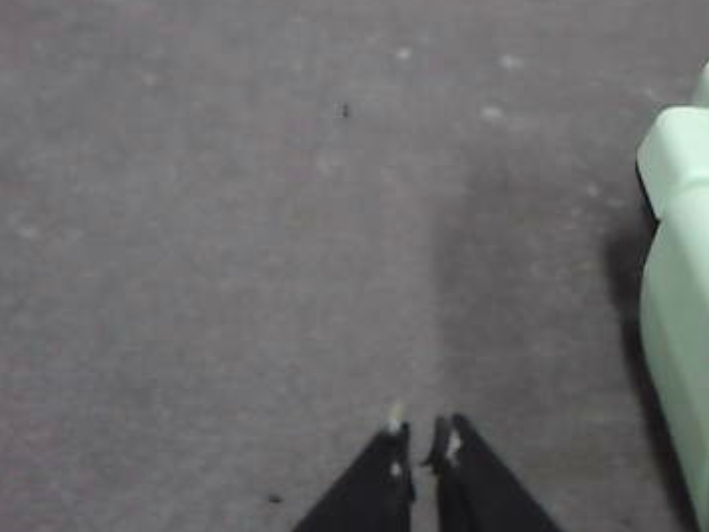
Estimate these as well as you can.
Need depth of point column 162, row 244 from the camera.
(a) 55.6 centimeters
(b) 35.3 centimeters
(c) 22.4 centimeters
(b)
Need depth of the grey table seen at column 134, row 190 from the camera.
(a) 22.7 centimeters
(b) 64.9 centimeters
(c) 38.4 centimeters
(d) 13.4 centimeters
(c)
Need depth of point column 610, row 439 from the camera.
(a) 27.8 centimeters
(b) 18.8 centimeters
(a)
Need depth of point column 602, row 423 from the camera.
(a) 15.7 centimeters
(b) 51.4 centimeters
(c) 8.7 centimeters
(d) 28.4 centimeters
(d)
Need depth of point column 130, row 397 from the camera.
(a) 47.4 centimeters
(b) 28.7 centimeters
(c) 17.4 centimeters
(b)
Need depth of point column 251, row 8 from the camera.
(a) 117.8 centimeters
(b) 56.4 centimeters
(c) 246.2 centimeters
(b)
